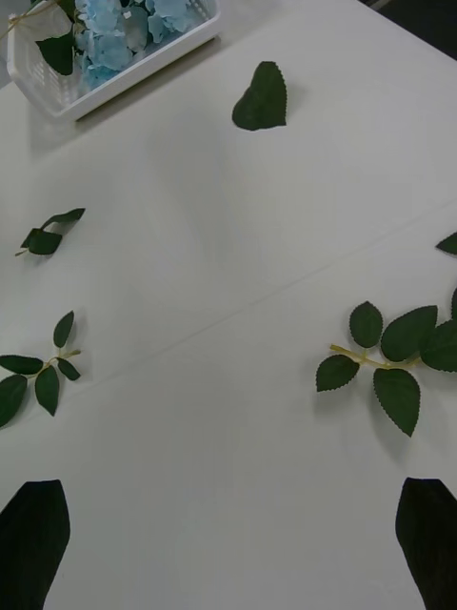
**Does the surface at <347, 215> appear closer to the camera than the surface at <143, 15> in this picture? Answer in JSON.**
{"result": true}

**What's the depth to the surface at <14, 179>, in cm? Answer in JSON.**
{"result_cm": 68.0}

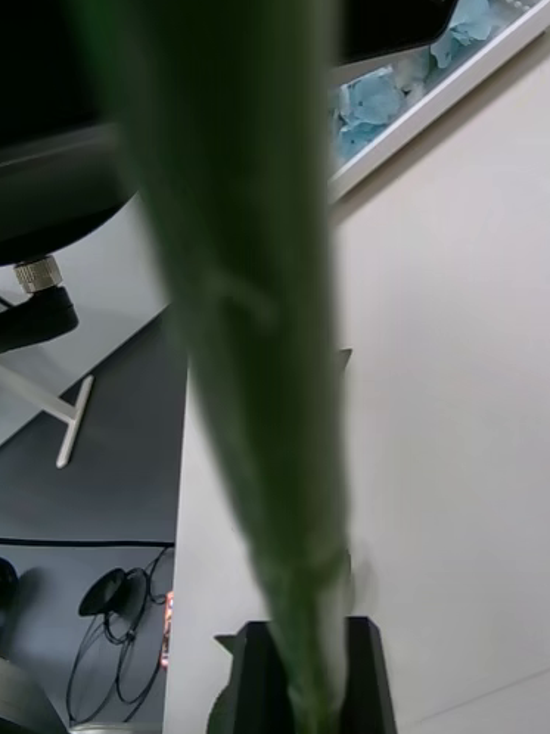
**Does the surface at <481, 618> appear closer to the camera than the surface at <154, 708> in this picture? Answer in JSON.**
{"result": true}

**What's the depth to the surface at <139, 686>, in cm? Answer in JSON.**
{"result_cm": 166.2}

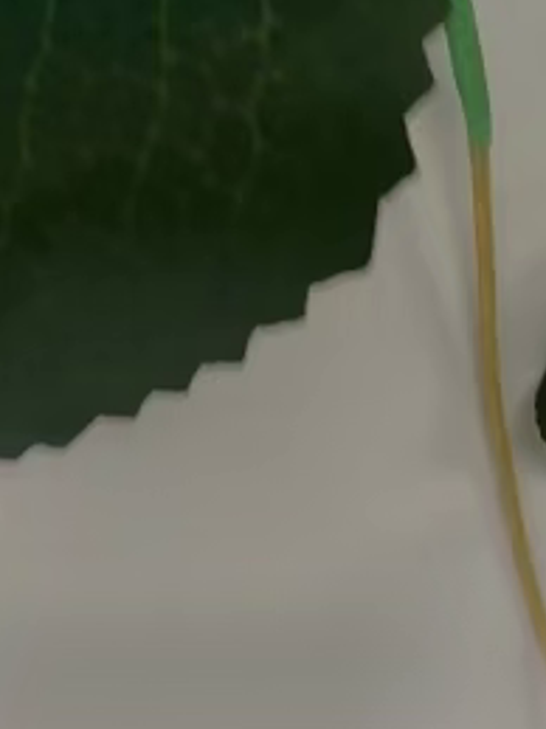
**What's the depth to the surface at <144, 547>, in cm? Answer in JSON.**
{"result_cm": 19.8}

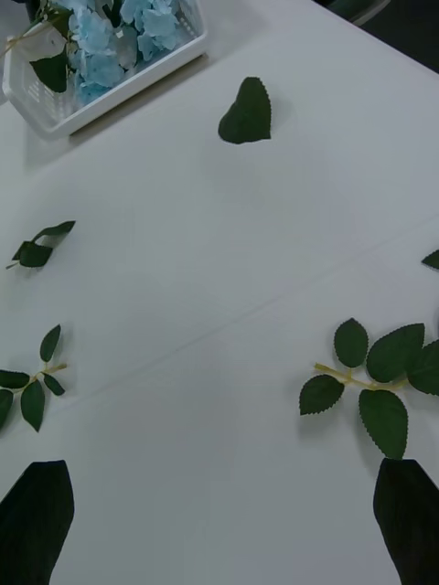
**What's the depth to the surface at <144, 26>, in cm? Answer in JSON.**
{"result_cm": 61.8}

